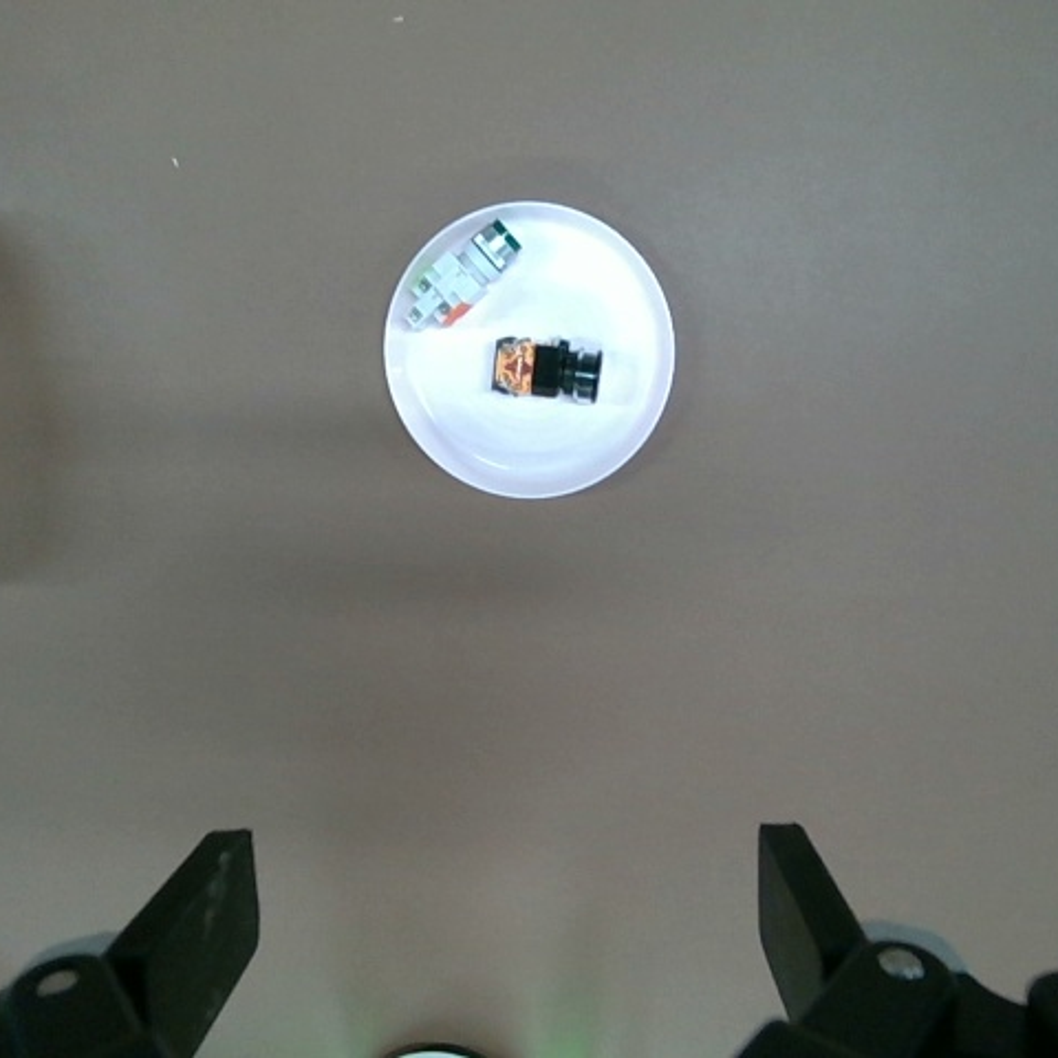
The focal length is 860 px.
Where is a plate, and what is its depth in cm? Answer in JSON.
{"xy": [580, 285], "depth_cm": 54.1}
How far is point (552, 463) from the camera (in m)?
0.570
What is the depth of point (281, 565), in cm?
60.1
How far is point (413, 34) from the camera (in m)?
0.514
